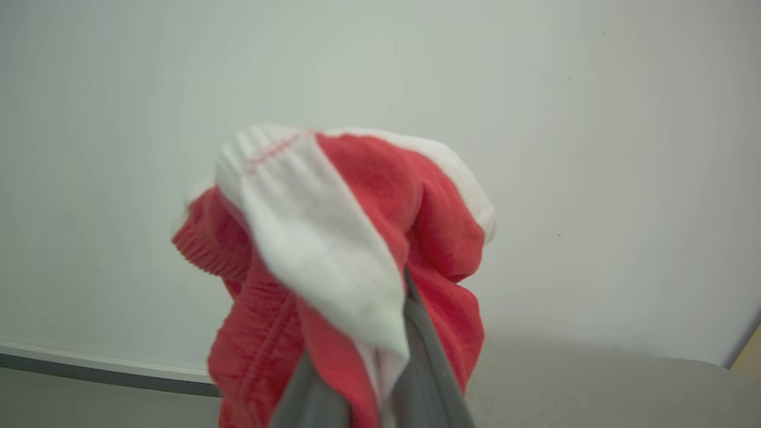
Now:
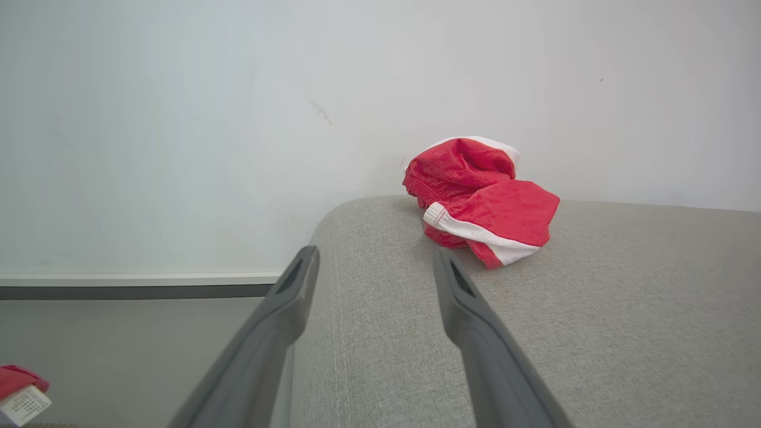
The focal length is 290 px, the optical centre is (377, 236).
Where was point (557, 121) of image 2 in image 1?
[528, 268]
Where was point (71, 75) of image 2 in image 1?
[111, 187]
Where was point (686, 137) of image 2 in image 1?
[651, 289]
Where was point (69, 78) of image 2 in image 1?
[109, 188]
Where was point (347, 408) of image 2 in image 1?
out of view
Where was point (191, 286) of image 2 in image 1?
[163, 380]
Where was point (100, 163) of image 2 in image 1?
[113, 258]
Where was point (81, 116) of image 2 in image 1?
[110, 219]
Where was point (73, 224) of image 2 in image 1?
[70, 305]
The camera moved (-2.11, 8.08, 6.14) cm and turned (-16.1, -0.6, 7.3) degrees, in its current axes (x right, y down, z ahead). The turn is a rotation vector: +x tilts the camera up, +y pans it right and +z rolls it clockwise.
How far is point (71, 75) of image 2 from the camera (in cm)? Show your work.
Same point in image 1: (111, 187)
Lens distortion: too large to triangulate
Depth ≈ 41.0 cm
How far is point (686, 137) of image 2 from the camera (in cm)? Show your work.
Same point in image 1: (651, 289)
Lens distortion: too large to triangulate
Depth ≈ 63.5 cm
